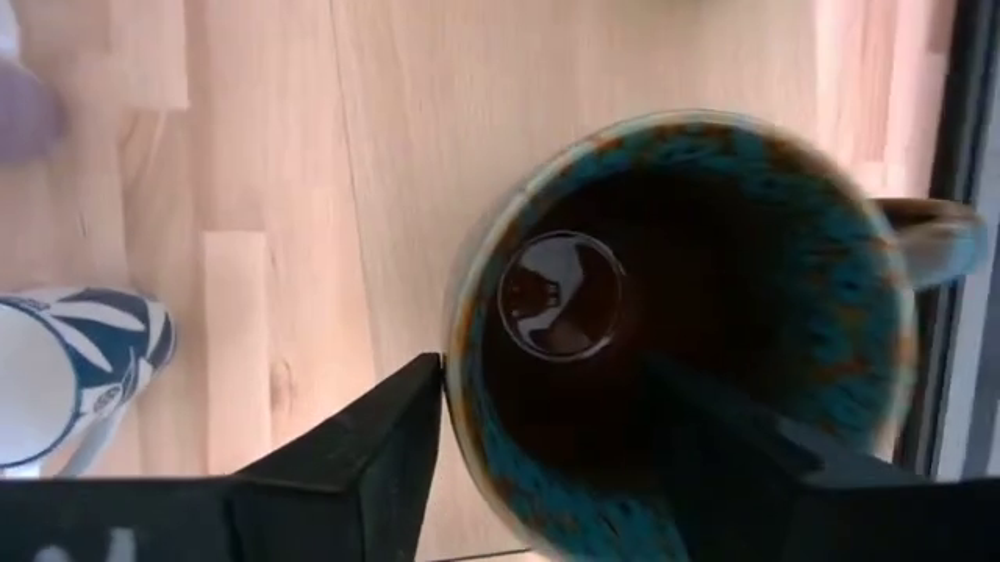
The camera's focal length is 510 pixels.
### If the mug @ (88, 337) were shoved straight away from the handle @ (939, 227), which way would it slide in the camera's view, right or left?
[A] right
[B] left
B

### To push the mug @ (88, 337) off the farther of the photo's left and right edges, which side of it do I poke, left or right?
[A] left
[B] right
A

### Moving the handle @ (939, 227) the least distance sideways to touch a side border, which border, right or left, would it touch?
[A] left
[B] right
B

